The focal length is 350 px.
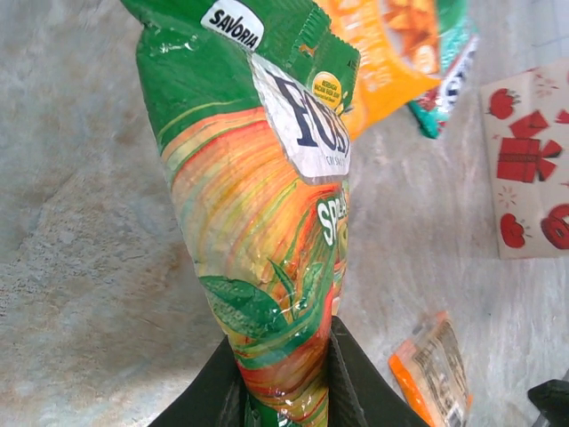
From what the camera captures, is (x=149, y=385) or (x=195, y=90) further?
(x=149, y=385)

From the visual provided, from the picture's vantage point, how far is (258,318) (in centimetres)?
6.3

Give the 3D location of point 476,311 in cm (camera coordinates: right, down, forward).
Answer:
(20.0, 10.0, 35.8)

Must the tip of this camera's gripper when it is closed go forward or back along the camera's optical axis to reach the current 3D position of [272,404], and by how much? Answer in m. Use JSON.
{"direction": "back", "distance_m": 0.026}

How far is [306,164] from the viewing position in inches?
2.95

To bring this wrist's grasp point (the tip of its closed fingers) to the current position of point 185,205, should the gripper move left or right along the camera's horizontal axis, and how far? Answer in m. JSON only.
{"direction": "left", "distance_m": 0.018}

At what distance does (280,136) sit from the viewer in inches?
2.69

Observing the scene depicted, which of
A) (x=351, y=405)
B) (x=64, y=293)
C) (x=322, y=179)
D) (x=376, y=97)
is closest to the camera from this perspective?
(x=351, y=405)

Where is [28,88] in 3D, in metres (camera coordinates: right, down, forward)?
(-0.098, -0.049, 0.132)

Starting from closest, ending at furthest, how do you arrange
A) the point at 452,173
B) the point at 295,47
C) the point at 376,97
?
the point at 295,47
the point at 376,97
the point at 452,173

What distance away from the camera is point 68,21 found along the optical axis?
0.143m

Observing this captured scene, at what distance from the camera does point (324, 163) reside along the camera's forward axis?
8.4 cm

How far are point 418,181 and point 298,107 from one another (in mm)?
257

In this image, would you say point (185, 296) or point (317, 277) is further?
point (185, 296)

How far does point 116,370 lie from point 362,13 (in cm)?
24.9

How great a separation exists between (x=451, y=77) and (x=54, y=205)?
31.2 cm

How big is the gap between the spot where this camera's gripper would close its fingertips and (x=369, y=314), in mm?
169

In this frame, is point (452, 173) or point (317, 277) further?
point (452, 173)

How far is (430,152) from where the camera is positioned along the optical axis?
12.90 inches

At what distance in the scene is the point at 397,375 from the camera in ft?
0.848

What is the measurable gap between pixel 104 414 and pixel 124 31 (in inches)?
6.47

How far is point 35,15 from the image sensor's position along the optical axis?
0.446 feet

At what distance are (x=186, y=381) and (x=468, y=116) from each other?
1.281 feet

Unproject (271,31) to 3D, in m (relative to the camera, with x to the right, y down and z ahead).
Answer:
(-0.003, -0.051, 0.096)

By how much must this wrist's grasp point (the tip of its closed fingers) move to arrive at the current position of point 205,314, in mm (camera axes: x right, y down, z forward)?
(-39, 15, 74)

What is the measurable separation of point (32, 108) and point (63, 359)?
0.317 ft

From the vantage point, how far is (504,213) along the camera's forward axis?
39.9cm
